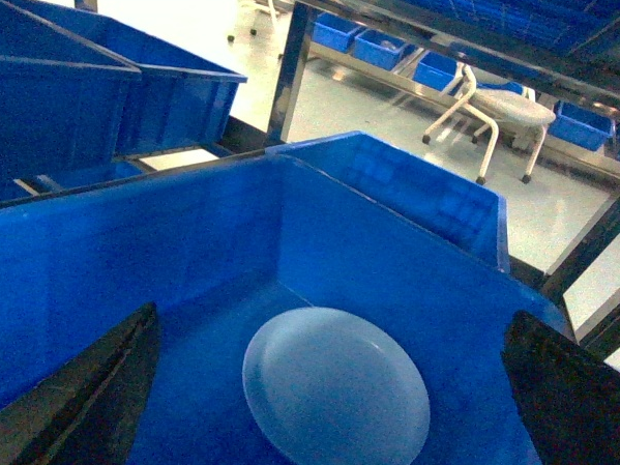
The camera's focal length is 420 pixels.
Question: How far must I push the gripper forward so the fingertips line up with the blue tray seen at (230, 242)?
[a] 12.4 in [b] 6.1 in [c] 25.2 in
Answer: [a]

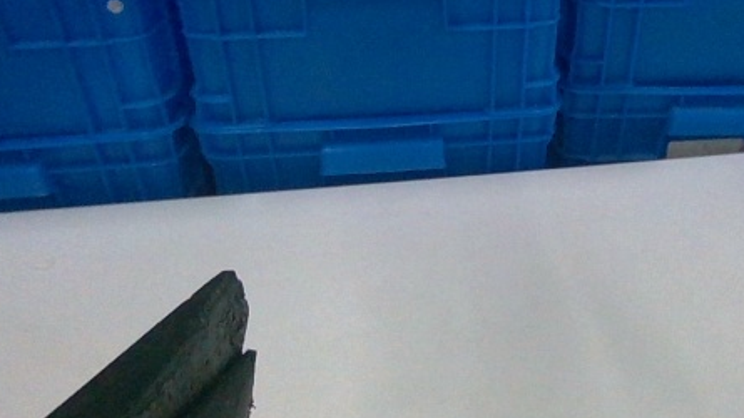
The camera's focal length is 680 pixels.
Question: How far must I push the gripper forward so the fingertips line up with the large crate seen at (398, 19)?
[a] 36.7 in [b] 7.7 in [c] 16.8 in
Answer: [c]

